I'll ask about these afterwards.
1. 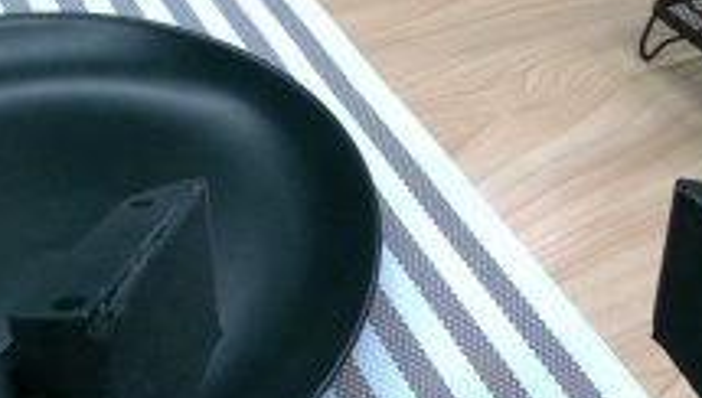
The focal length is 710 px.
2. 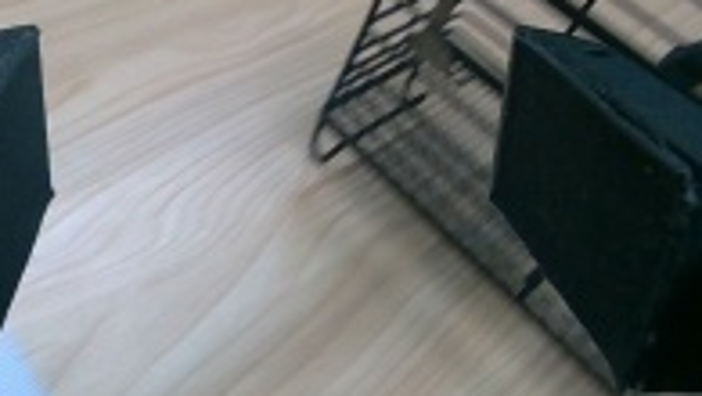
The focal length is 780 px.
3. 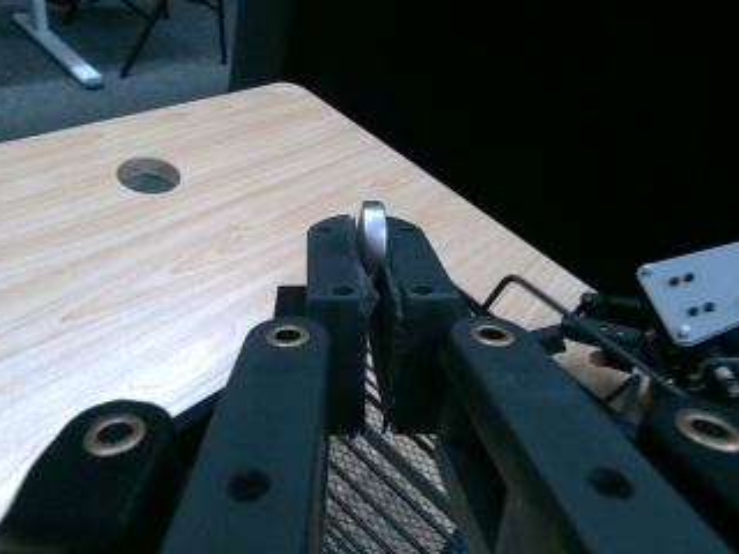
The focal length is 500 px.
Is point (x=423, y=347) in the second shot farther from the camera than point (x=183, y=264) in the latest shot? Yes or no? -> No.
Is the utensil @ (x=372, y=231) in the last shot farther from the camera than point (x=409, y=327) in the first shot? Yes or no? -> No.
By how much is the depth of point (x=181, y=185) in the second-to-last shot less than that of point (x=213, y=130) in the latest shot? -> 6.8 inches.
